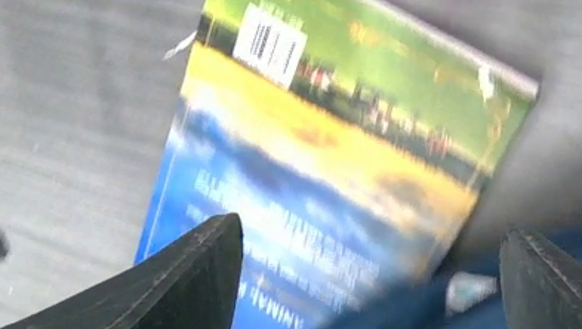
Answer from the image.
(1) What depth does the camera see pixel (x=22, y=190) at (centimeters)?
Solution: 40.5 centimetres
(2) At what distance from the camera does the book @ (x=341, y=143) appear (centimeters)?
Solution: 27.8 centimetres
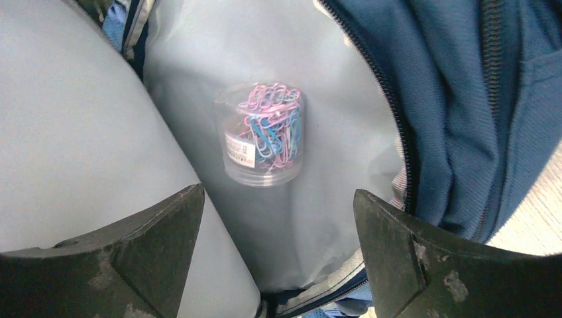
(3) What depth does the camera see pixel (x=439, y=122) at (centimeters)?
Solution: 11.6 centimetres
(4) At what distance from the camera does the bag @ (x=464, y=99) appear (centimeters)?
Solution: 11.0 centimetres
